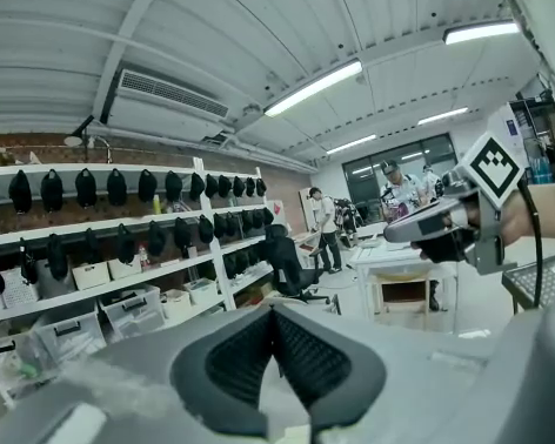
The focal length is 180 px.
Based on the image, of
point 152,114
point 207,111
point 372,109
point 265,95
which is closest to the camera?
point 152,114

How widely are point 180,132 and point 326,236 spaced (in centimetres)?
274.1

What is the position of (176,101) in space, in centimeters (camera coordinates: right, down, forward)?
(-96.2, -117.1, 135.8)

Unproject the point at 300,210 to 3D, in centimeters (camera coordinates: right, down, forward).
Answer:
(59.7, -28.7, 458.6)

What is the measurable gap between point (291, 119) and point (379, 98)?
155.7 cm

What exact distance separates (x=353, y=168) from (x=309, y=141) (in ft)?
6.333

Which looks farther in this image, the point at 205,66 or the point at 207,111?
the point at 207,111

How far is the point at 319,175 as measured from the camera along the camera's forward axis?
526.3cm

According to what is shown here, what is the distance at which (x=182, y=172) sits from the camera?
1433 millimetres

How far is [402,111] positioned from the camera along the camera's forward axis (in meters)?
2.633

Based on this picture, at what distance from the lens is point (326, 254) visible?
10.781 ft

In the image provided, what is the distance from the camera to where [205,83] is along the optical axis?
5.044ft

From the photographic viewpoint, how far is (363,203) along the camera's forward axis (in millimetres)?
4845

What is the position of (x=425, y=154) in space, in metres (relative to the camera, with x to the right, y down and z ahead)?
(3.956, -1.756, 3.833)

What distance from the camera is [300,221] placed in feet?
14.708

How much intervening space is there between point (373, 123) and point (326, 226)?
220.8 centimetres

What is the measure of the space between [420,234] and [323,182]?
5307 mm

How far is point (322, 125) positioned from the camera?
3.119m

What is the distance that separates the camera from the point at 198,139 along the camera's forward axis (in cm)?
210.3

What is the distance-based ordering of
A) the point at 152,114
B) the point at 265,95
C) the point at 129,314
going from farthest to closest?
1. the point at 265,95
2. the point at 152,114
3. the point at 129,314

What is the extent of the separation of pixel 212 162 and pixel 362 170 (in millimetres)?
4153

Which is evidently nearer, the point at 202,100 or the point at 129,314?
the point at 129,314

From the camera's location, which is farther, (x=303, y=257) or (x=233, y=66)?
(x=303, y=257)
